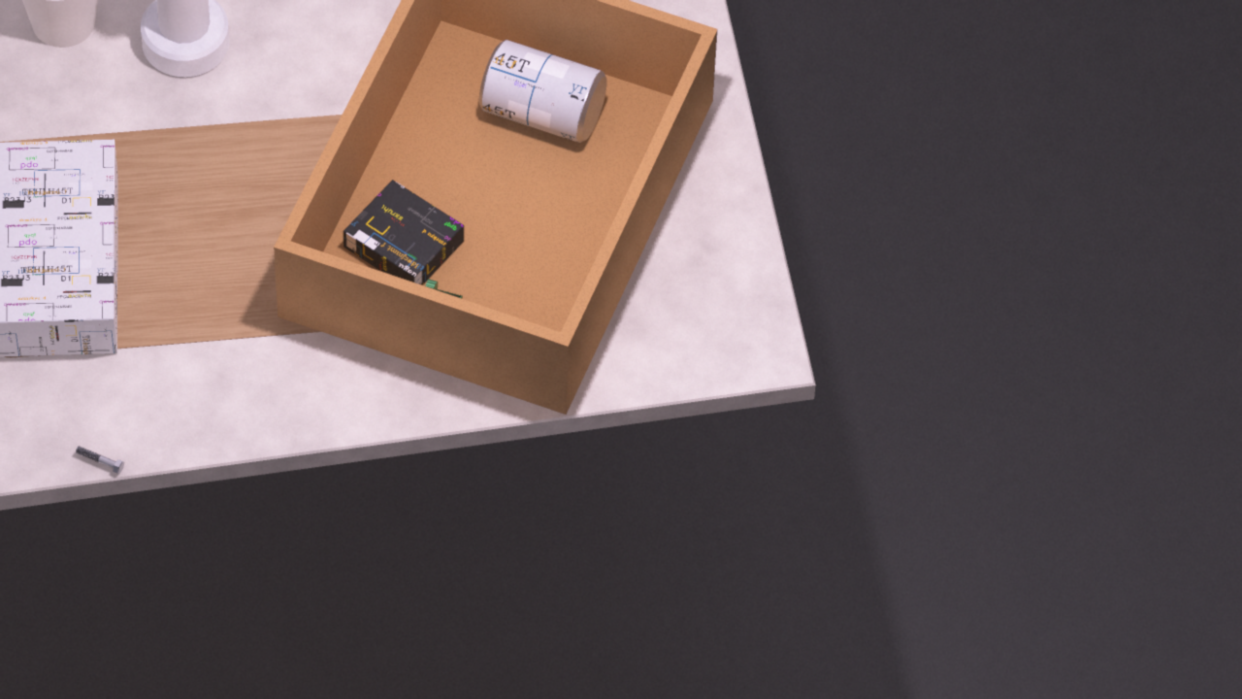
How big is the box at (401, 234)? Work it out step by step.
Physical size ≈ 9.5 cm
Endpoints: (363, 210), (444, 262)
Size in pixels = sqrt((444 - 363)^2 + (262 - 210)^2) = 96 px
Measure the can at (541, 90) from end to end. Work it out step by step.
Physical size ≈ 12.0 cm
Endpoints: (485, 72), (600, 110)
Size in pixels = sqrt((600 - 485)^2 + (110 - 72)^2) = 121 px
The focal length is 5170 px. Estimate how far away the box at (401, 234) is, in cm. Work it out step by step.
Distance from the camera = focal length * physical size / size in pixels = 5170 * 9.5 / 96 = 511.6 cm
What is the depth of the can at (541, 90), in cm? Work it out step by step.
Distance from the camera = focal length * physical size / size in pixels = 5170 * 12.0 / 121 = 512.7 cm
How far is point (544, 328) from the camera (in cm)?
486.0
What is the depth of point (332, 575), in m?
5.54
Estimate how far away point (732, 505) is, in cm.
560.5
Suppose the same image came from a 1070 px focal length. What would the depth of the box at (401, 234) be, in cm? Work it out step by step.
Distance from the camera = focal length * physical size / size in pixels = 1070 * 9.5 / 96 = 105.9 cm
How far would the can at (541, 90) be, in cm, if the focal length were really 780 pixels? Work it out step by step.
Distance from the camera = focal length * physical size / size in pixels = 780 * 12.0 / 121 = 77.4 cm
